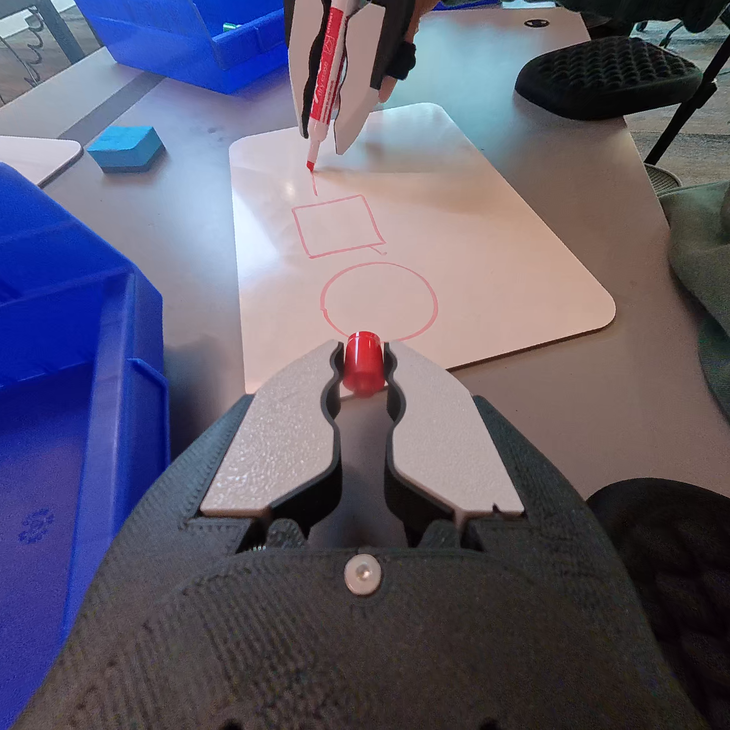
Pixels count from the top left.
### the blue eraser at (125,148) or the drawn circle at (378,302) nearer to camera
the drawn circle

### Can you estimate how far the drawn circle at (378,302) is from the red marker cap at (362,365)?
8.7 cm

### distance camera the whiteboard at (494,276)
20.8 cm

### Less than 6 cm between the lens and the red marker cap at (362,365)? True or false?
false

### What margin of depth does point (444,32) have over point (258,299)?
24.3 cm

